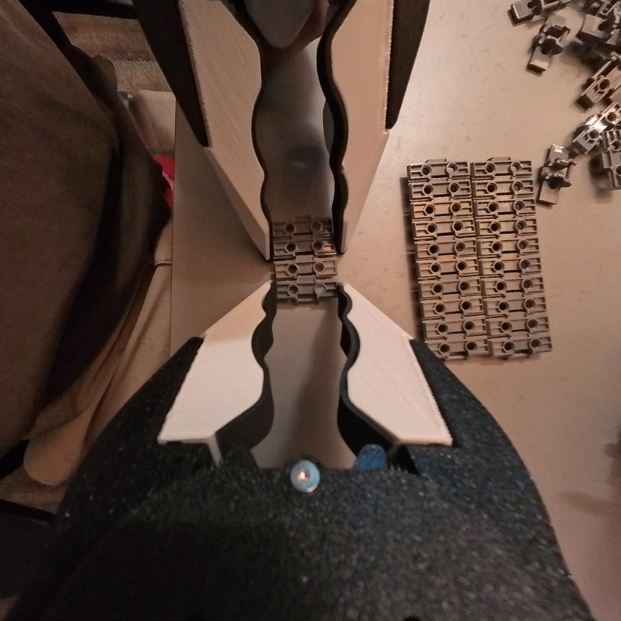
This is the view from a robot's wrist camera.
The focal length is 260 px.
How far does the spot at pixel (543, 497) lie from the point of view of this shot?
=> approx. 6.3in
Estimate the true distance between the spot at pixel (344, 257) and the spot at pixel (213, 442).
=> approx. 5.1in
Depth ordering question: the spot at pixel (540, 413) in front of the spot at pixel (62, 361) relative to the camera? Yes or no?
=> yes
